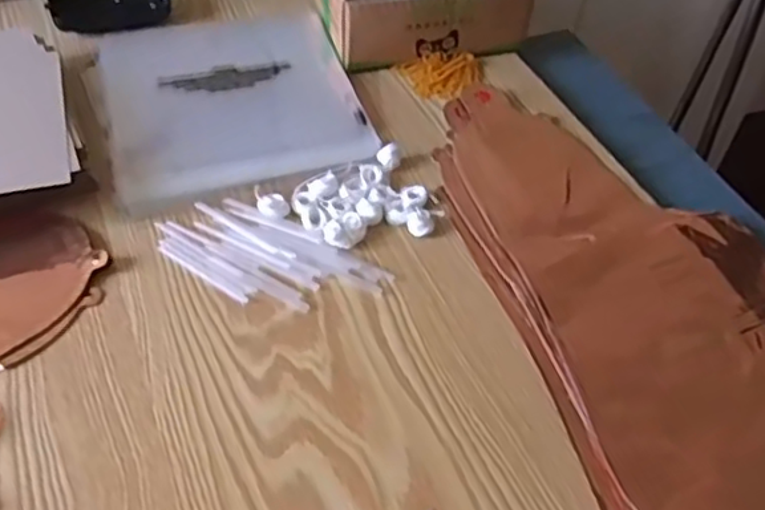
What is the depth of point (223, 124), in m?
0.660
